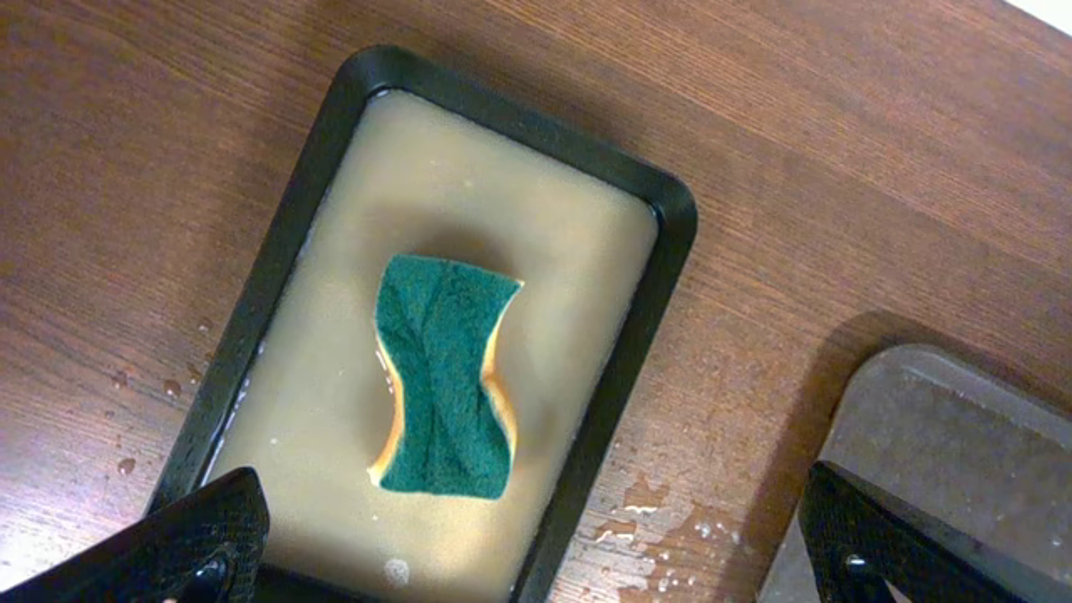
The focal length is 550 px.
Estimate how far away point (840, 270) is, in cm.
33.2
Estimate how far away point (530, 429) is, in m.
0.30
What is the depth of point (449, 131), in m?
0.29
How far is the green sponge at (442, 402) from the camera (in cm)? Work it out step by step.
Physical size ~ 11.6 cm
Edge pixels: (438, 495), (450, 259)
Size in pixels = sqrt((450 - 438)**2 + (495 - 259)**2) = 236 px
Distance = focal length * physical size / size in pixels = 550 * 11.6 / 236 = 27.0 cm
